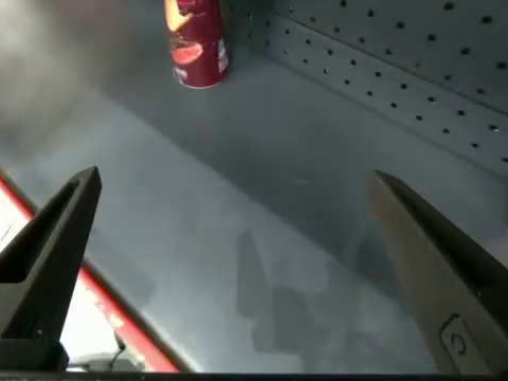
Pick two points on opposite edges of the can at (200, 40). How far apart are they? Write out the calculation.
Physical size ≈ 5.7 cm
Opposite edges: (169, 46), (222, 37)
Size in the image = √((222 - 169)² + (46 - 37)²) = 54 px
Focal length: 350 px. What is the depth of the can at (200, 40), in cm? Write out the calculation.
Distance from the camera = focal length × physical size / size in the image = 350 × 5.7 / 54 = 36.9 cm
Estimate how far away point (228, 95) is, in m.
0.40
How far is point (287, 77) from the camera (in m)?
0.41
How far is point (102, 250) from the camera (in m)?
0.32
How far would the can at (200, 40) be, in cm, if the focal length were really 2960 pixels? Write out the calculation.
Distance from the camera = focal length × physical size / size in the image = 2960 × 5.7 / 54 = 312.4 cm
